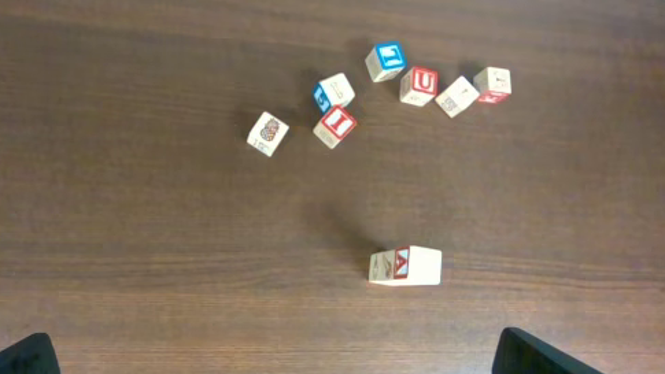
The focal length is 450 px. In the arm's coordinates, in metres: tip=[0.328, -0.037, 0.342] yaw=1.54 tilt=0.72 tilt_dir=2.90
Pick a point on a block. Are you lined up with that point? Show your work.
Block: pixel (407, 266)
Where the gripper would land, going straight down: (211, 318)
Offset right in the image ≈ 0.166 m
Offset up in the image ≈ 0.046 m
Image right, in the arm's axes = (cos(yaw), sin(yaw)) = (cos(1.54), sin(1.54)) = (0.031, 1.000)
Image up, in the arm's axes = (-sin(yaw), cos(yaw)) = (-1.000, 0.031)
Move = offset right * image right + offset up * image up = 0.166 * (0.031, 1.000) + 0.046 * (-1.000, 0.031) = (-0.041, 0.167) m
Target = tip + move = (0.328, -0.037) + (-0.041, 0.167) = (0.287, 0.130) m
Distance to move = sqrt((-0.041)^2 + 0.167^2) = 0.172 m
Lined up (within 0.02 m)? 0.172 >= 0.02, so no
